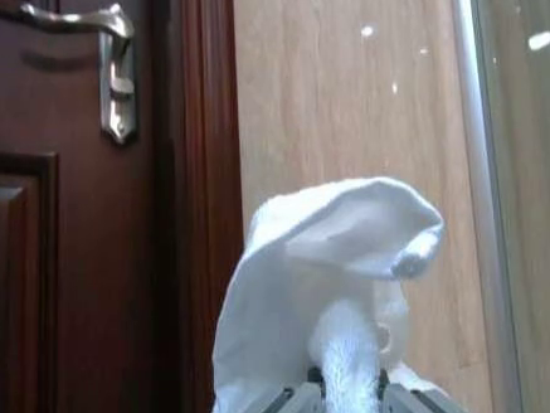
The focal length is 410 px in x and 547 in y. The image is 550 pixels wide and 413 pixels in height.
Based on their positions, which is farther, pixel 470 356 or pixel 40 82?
pixel 470 356

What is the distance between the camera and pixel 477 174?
77.6 centimetres

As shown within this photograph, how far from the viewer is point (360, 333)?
0.187 m

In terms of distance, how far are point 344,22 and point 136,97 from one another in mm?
337

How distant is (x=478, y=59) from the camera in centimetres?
81.0

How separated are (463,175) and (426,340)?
0.891 feet

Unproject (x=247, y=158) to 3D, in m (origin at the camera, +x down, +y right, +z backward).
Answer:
(-0.048, -0.035, -0.565)

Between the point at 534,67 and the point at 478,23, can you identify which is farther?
the point at 534,67

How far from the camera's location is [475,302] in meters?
0.728

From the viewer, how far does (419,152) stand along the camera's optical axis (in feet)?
2.374

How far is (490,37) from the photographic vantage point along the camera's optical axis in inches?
32.27

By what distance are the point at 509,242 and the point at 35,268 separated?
29.98 inches

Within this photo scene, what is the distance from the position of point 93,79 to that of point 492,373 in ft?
2.443

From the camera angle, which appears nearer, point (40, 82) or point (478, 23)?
point (40, 82)

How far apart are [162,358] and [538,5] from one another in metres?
1.101

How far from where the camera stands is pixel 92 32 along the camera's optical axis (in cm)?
60.0

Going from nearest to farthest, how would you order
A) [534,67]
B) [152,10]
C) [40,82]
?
[40,82]
[152,10]
[534,67]

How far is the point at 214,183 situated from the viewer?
521 mm

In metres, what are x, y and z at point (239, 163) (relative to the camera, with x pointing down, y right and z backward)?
(-0.041, -0.042, -0.537)

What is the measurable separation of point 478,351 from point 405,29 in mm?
469

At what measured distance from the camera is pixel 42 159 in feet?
1.800

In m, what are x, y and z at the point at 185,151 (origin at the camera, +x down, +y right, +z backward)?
(-0.051, -0.109, -0.535)

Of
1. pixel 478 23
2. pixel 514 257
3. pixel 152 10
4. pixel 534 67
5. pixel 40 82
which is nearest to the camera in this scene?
pixel 40 82
